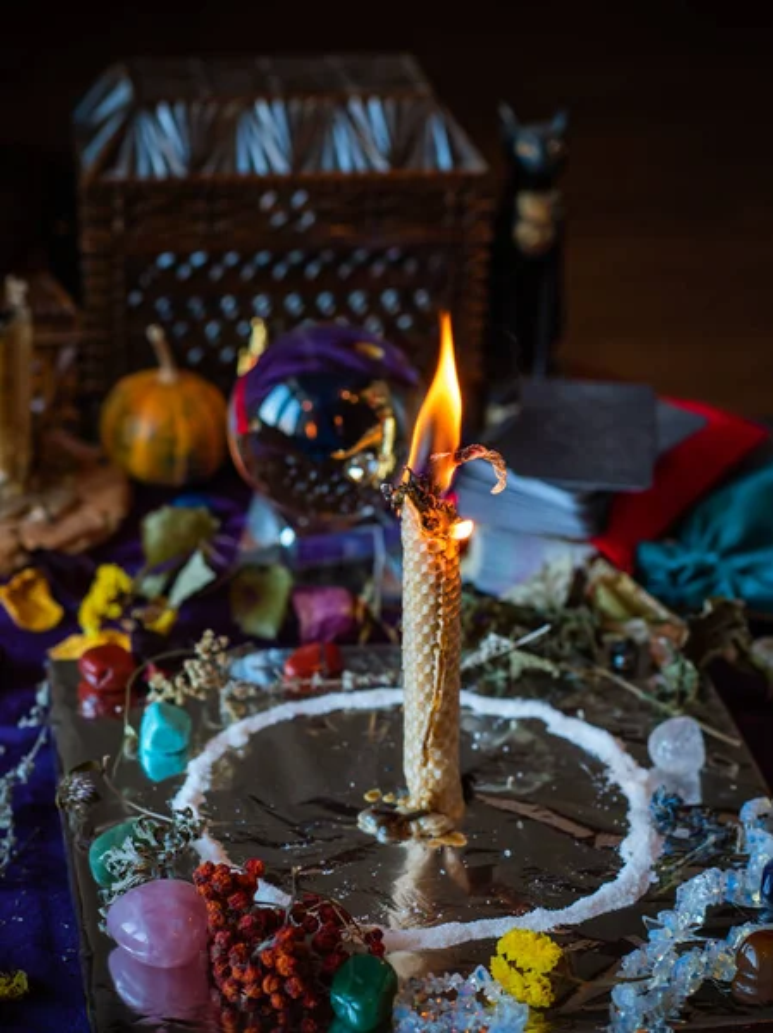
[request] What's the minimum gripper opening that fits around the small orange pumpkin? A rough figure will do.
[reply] about 2 inches
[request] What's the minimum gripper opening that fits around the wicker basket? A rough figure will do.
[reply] about 8 inches
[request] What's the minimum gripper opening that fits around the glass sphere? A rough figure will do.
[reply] about 3 inches
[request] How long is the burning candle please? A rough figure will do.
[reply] about 7 inches
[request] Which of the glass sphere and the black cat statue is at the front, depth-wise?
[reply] the glass sphere
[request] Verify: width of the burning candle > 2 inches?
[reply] no
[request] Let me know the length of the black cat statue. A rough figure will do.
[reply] about 5 inches
